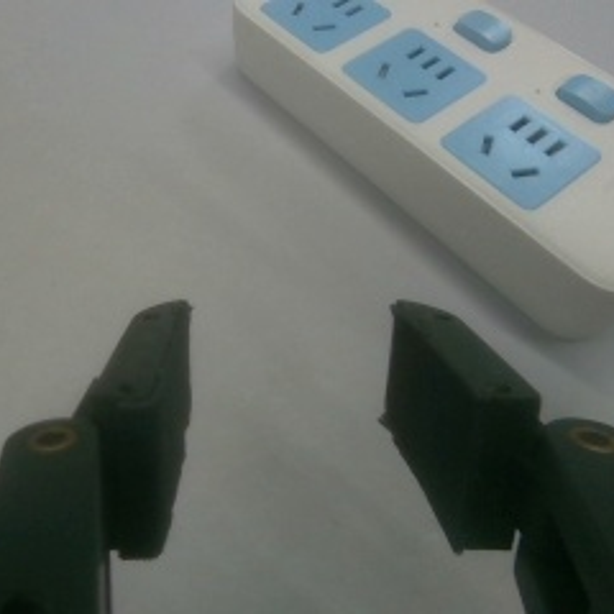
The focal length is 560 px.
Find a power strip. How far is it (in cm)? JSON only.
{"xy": [520, 165], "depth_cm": 15.7}
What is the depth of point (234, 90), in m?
0.22
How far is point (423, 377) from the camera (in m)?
0.09
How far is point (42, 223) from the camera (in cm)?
18.9
